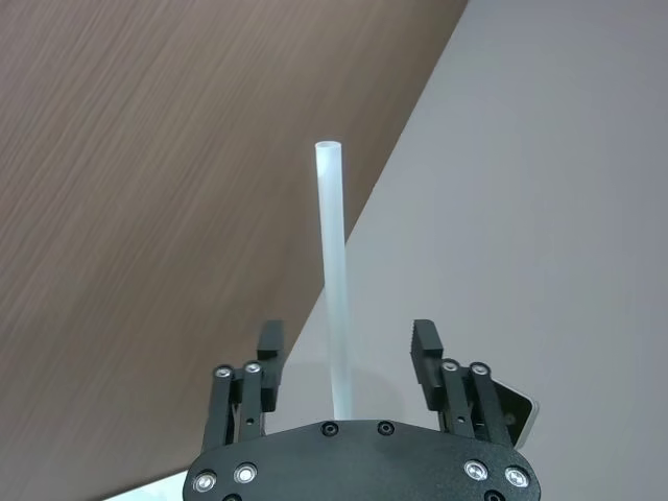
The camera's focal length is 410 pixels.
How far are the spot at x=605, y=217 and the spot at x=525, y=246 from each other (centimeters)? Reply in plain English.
Straight-line distance, the spot at x=605, y=217 to the spot at x=525, y=246: 13.2 cm.
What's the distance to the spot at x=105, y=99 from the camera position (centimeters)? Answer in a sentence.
The estimated depth of the spot at x=105, y=99 from the camera is 31.5 cm.
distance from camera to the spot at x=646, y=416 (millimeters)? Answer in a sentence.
From the lens, the spot at x=646, y=416 is about 601 mm away.
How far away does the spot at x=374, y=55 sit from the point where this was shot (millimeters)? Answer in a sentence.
From the lens, the spot at x=374, y=55 is about 631 mm away.
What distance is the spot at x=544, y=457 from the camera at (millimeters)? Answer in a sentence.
From the lens, the spot at x=544, y=457 is about 638 mm away.
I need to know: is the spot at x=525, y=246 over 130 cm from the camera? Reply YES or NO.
NO.
